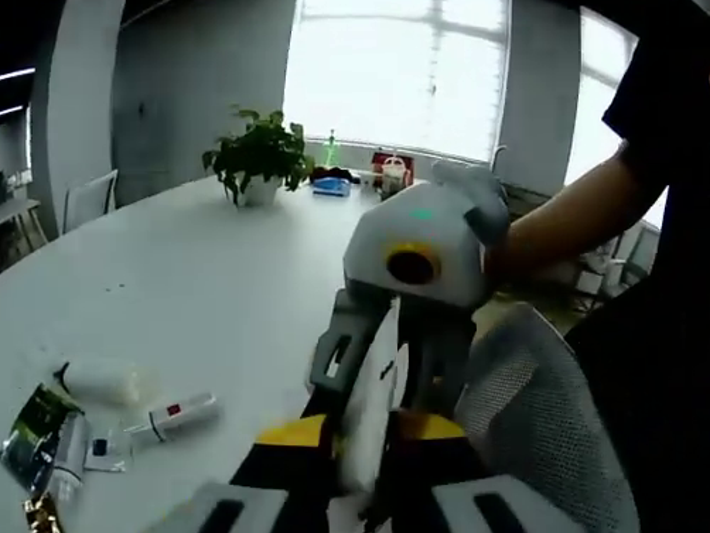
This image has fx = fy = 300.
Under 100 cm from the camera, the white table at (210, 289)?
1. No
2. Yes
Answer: 2.
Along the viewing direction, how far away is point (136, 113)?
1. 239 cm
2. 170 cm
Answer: 1.
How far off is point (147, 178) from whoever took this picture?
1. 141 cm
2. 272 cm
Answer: 2.
